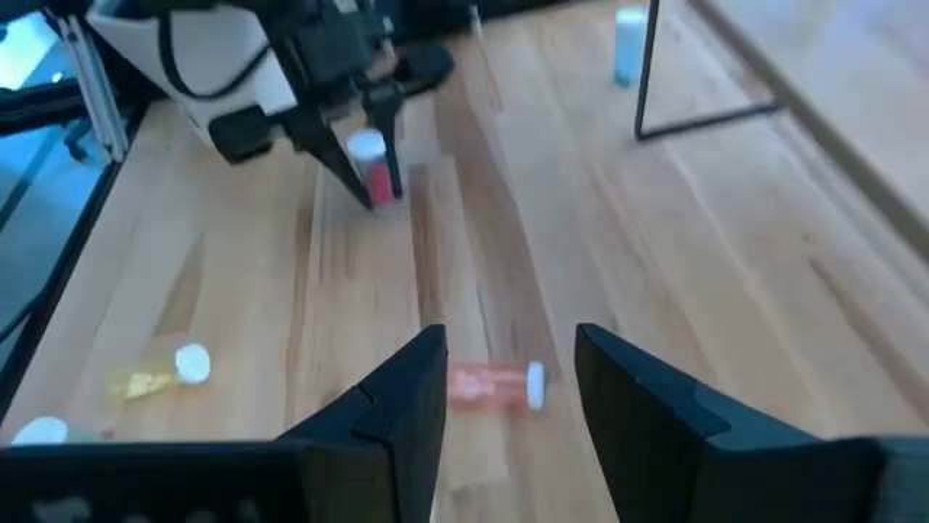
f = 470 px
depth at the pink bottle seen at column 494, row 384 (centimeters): 29.7
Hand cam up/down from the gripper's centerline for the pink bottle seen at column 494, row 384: down
